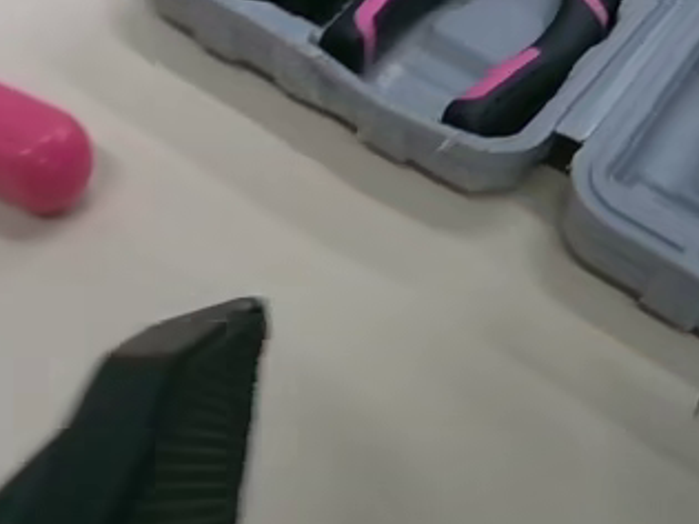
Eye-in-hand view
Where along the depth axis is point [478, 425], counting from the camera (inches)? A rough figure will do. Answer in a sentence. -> In this image, the depth of point [478, 425] is roughly 7 inches.
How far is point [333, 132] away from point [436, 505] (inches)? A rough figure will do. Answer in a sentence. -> The distance from point [333, 132] to point [436, 505] is 4 inches.
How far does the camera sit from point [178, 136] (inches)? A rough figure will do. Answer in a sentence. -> The estimated depth of point [178, 136] from the camera is 9 inches.
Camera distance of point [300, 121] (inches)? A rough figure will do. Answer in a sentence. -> Point [300, 121] has a depth from the camera of 9 inches.
